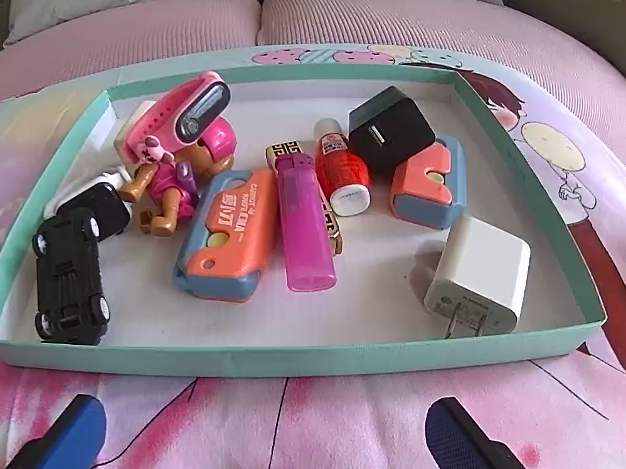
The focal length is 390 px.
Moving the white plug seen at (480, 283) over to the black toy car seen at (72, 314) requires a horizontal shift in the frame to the left.
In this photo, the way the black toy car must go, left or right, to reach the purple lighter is right.
